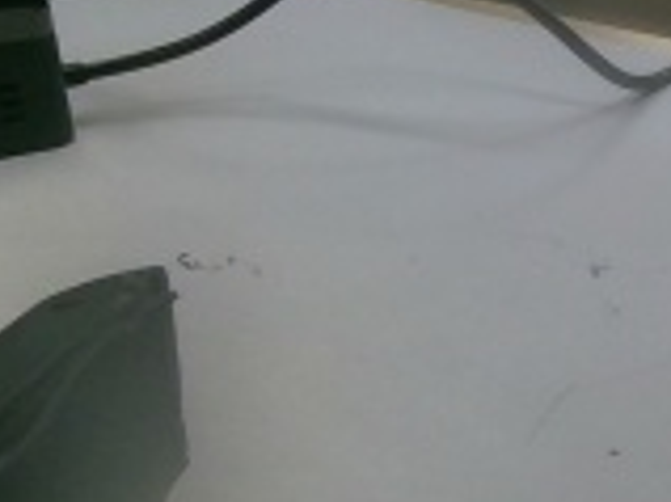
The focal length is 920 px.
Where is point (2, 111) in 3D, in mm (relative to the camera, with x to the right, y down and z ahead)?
(-125, -54, 383)

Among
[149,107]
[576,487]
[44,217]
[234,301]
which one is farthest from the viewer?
[149,107]

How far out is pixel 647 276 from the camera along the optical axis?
27.9 centimetres

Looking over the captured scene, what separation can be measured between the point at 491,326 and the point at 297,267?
2.74 inches

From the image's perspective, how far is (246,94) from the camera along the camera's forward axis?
45.1 cm

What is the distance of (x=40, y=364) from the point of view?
7.6cm

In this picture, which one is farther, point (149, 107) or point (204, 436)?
point (149, 107)

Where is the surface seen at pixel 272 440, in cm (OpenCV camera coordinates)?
(-1.4, 4.5, 22.7)

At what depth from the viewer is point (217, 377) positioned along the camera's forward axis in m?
0.25

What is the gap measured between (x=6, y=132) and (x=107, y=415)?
331 millimetres

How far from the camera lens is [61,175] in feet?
1.23

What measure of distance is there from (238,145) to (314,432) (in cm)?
19.0

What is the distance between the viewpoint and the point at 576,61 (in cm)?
47.4

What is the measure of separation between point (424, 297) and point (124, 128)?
0.19 meters

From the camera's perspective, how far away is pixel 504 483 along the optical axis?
206 millimetres

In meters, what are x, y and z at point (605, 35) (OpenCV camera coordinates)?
(0.168, -0.134, 0.551)

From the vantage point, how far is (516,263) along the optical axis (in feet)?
0.96

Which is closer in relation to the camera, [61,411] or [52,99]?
[61,411]

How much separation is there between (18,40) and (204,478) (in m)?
0.22

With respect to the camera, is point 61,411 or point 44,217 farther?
point 44,217

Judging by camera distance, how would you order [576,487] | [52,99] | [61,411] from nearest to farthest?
[61,411], [576,487], [52,99]

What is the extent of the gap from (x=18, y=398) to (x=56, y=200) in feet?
0.97

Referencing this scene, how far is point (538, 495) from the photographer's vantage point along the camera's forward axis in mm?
201
